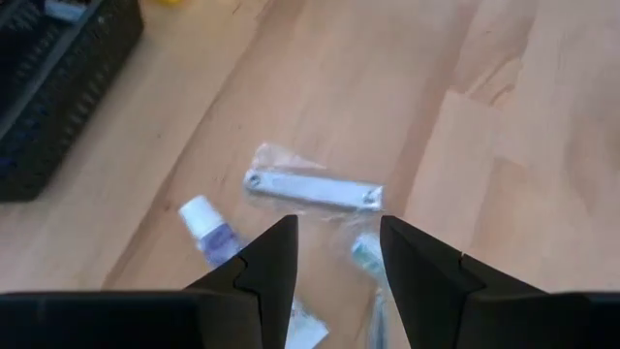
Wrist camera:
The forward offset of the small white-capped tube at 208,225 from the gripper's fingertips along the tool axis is 0.048m.
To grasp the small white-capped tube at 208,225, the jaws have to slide left.
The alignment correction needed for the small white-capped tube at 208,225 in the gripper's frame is 0.064m left and 0.024m down.
